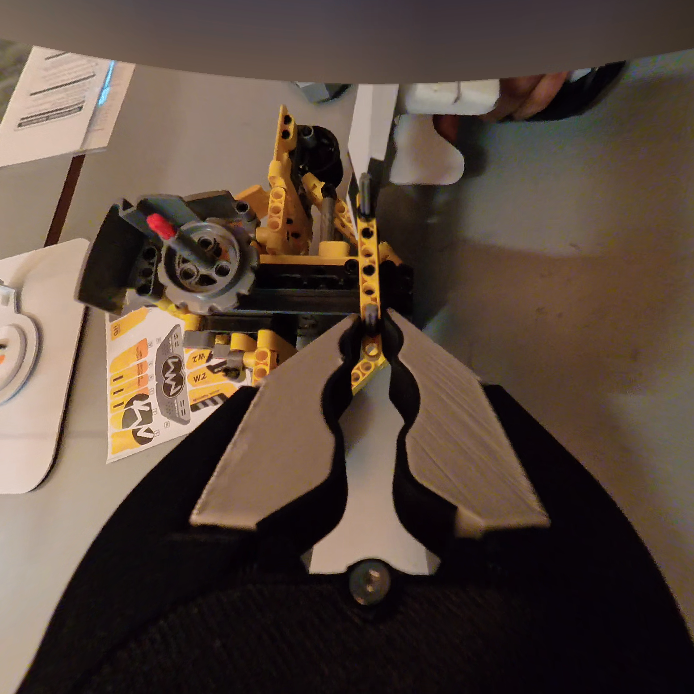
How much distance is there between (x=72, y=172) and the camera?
16.11 inches

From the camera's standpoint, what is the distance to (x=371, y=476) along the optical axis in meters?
0.204

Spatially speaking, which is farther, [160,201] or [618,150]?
[618,150]

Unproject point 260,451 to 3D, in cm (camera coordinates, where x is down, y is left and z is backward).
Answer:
(2.3, 1.8, -7.8)

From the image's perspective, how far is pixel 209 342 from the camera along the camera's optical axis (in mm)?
177

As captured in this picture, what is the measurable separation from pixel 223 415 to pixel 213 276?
7.4cm

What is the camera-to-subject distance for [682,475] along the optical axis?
0.491ft

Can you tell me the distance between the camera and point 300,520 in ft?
0.218

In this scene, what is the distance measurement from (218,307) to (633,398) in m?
0.195

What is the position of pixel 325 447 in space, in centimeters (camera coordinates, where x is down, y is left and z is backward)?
(2.2, 0.4, -7.8)

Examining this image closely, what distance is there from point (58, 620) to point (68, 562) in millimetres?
288

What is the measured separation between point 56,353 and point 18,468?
0.096 m

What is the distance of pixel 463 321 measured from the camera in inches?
8.18

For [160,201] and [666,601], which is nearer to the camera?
[666,601]

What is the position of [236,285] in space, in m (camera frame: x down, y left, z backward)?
(-0.024, 0.043, -0.146)

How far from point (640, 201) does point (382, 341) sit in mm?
173

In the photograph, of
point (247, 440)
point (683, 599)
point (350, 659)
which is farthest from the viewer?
point (683, 599)

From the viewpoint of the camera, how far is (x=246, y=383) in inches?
9.63

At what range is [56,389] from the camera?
0.319 metres

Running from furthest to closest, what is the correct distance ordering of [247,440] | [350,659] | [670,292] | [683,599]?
[670,292], [683,599], [247,440], [350,659]

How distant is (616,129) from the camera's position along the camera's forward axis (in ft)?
0.665

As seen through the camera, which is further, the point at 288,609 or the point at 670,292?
the point at 670,292
